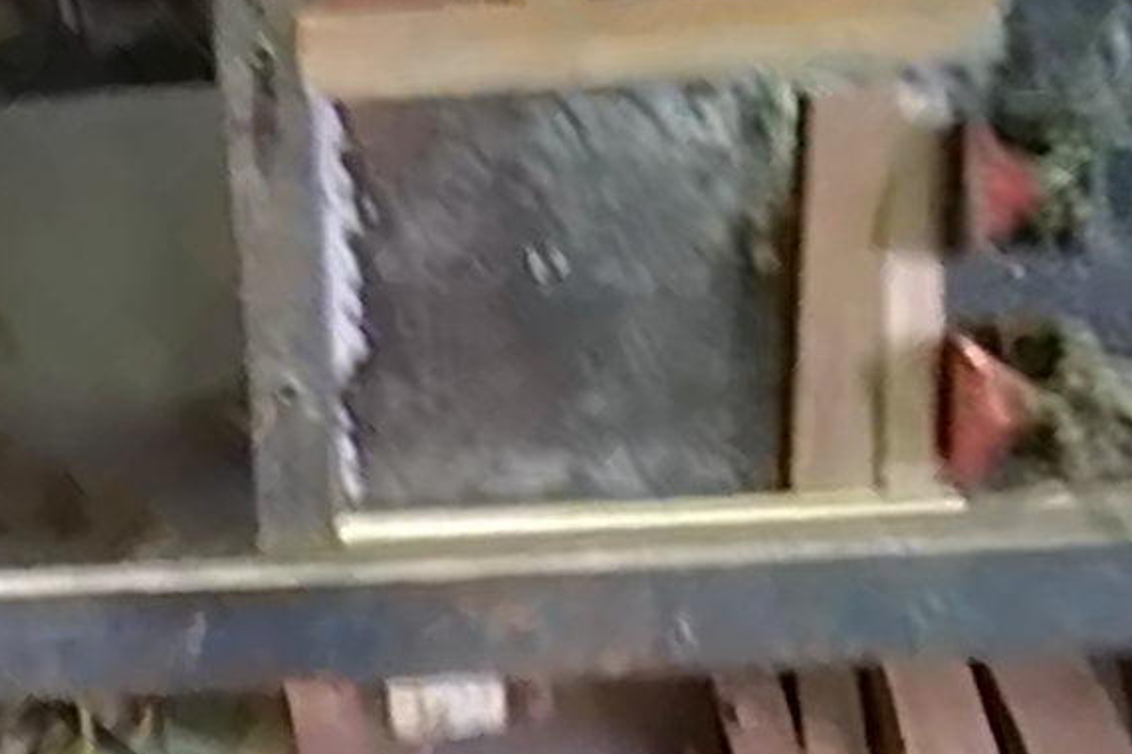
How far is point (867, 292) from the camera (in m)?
1.34
